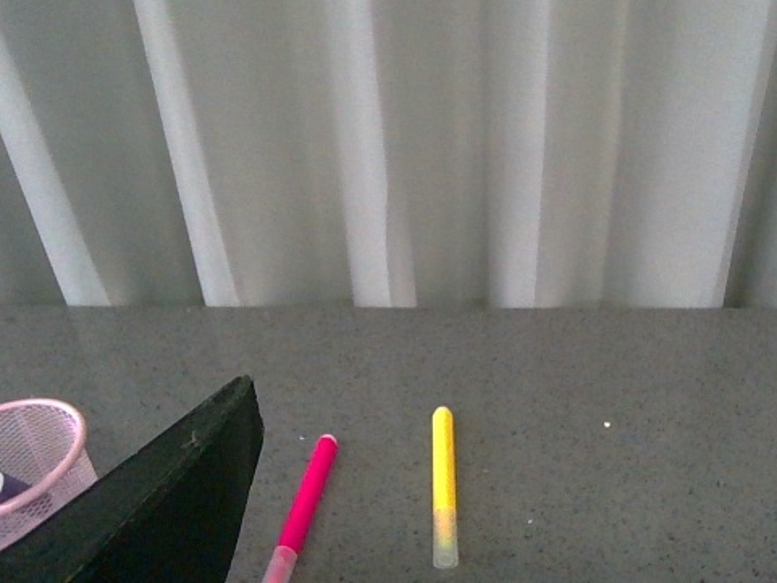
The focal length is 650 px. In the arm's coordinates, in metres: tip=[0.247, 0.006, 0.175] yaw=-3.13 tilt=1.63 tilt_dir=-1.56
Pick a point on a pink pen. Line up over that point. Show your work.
Pink pen: pixel (296, 525)
Going straight down, the gripper lands: below the image
Gap right in the image ≈ -0.122 m
Gap up in the image ≈ 0.204 m
Image right, in the arm's axes = (cos(yaw), sin(yaw)) = (cos(-3.13), sin(-3.13)) = (-1.000, -0.012)
Image up, in the arm's axes = (-sin(yaw), cos(yaw)) = (0.012, -1.000)
Move = gap right × image right + gap up × image up = -0.122 × (-1.000, -0.012) + 0.204 × (0.012, -1.000) = (0.124, -0.203) m
New position = tip + move = (0.247, 0.006) + (0.124, -0.203) = (0.371, -0.197) m
Distance to move = √(0.124² + (-0.203)²) = 0.238 m
Lined up before the move (within 0.02 m)? 0.238 ≥ 0.02, so no
